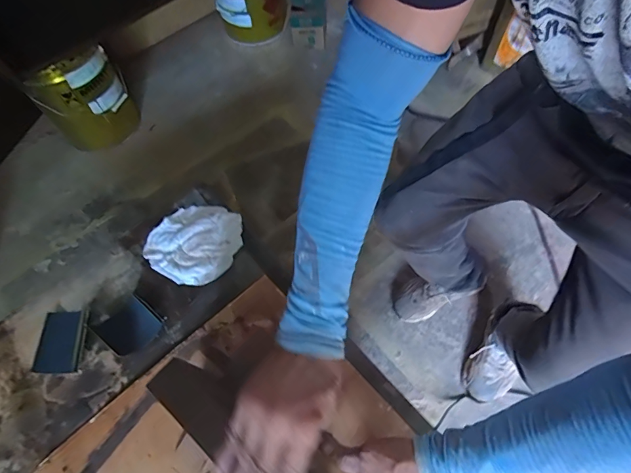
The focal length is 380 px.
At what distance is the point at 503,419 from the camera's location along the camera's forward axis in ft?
1.235

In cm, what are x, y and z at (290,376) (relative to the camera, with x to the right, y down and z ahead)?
(-2.2, 12.7, 34.5)

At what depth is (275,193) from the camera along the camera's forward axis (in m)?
1.312

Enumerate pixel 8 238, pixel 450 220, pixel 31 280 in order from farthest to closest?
pixel 8 238, pixel 31 280, pixel 450 220

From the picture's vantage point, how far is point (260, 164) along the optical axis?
4.483 feet

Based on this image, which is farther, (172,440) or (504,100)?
(172,440)

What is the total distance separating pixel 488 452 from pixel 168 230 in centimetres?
64.4

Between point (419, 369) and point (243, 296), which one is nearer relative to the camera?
point (243, 296)

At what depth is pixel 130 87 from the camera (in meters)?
1.466

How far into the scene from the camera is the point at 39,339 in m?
0.684

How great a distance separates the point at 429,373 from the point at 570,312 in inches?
21.59

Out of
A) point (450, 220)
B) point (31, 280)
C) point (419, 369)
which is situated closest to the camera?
point (450, 220)

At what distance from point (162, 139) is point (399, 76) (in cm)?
134.0

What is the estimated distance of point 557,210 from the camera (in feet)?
1.733

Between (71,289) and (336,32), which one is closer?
(71,289)

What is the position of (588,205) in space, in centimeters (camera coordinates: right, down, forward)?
(34.9, -4.0, 48.9)

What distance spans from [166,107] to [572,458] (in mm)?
1613

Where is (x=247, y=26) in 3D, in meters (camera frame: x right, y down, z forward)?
(-0.282, -0.874, 1.590)

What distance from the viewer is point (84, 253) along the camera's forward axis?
1217 mm

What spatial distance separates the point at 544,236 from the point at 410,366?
60.0cm

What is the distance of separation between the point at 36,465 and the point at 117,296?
27.9 centimetres

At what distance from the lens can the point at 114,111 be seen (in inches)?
53.62

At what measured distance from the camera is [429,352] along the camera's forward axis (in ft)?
3.405
